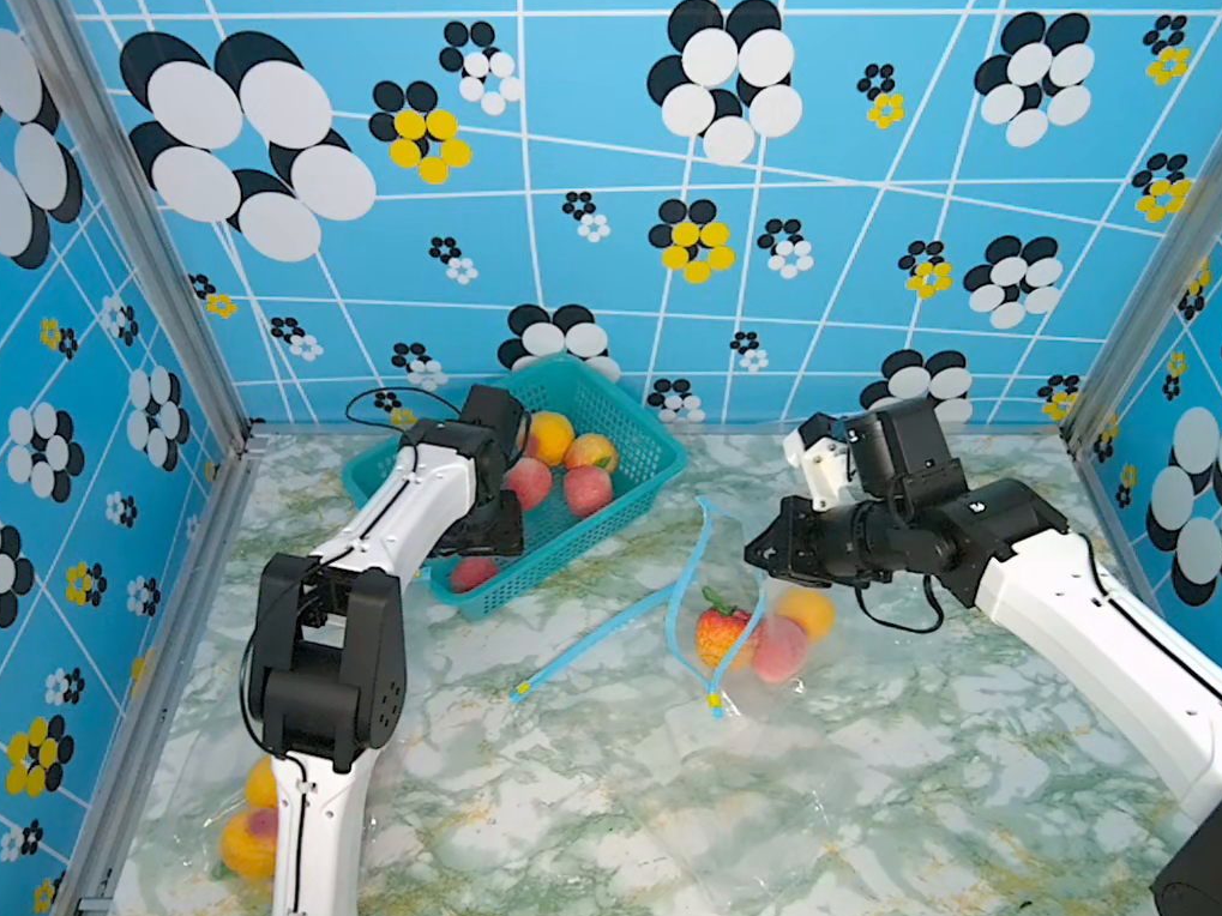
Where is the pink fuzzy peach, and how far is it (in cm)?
(783, 649), 87.9 cm
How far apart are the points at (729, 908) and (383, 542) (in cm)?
48.9
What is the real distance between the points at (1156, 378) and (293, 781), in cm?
108.7
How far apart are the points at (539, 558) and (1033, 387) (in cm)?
74.1
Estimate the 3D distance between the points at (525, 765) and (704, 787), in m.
0.187
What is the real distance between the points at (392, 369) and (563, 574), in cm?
37.8
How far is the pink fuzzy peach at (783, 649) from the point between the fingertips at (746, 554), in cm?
12.2
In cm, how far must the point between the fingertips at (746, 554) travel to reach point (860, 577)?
13.5
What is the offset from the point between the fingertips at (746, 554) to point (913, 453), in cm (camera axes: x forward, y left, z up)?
-18.9, -8.9, 8.2
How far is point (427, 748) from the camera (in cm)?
93.5
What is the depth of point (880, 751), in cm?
93.3
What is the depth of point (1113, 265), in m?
1.061
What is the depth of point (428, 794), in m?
0.906
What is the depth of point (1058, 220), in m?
1.025
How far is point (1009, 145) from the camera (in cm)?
95.5
